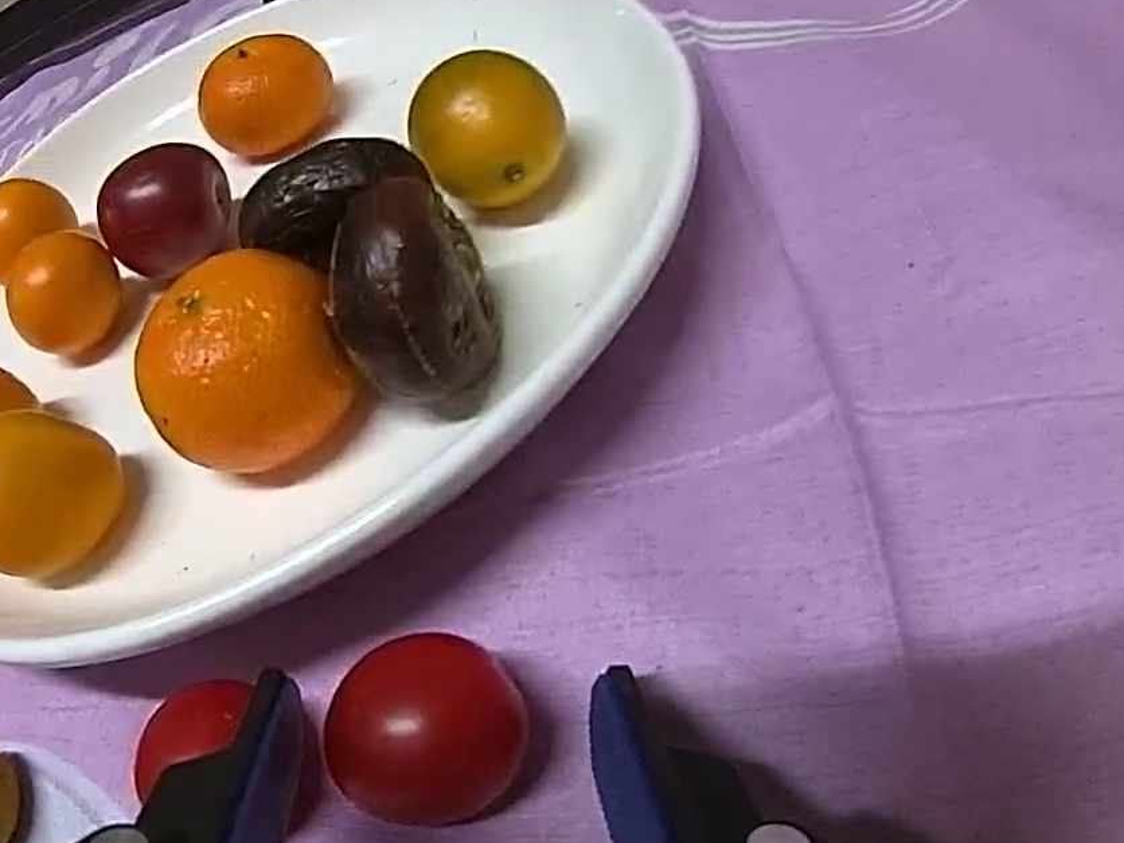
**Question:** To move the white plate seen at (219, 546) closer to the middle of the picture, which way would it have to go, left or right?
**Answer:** right

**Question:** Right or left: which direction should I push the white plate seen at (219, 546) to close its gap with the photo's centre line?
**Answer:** right

